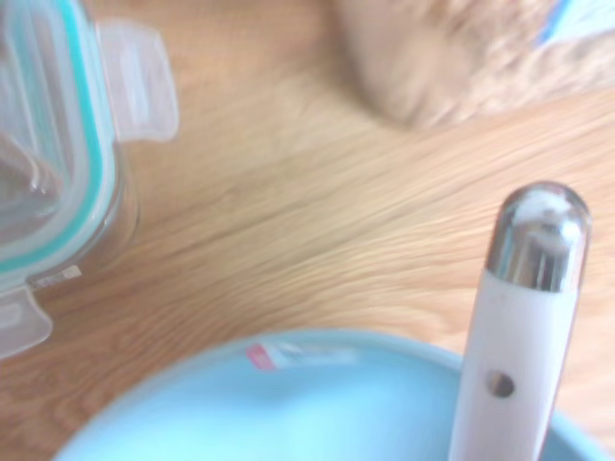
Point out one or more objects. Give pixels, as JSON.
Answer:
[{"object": "fork", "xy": [524, 318]}]

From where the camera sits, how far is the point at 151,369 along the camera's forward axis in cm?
29.7

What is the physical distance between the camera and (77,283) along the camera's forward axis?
1.008ft

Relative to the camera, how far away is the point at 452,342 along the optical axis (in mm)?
290

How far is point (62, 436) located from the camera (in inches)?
11.40

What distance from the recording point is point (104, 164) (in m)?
0.26

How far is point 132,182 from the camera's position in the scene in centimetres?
31.5
